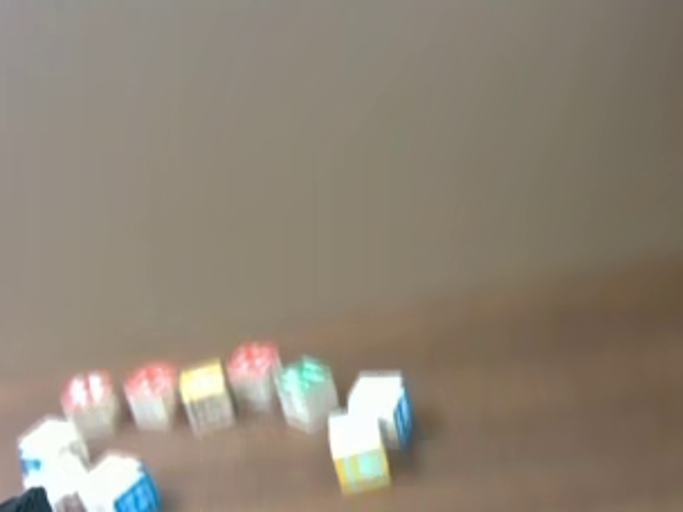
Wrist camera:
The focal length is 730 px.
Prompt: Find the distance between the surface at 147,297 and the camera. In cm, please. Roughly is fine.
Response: approx. 66 cm

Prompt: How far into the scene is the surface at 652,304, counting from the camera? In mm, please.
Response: approx. 542 mm

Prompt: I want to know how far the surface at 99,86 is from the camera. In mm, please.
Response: approx. 591 mm

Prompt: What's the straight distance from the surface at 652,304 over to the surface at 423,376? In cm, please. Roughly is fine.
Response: approx. 19 cm

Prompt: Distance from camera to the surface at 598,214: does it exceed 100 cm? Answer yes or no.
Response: no

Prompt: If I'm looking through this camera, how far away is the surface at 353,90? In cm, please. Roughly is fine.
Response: approx. 58 cm

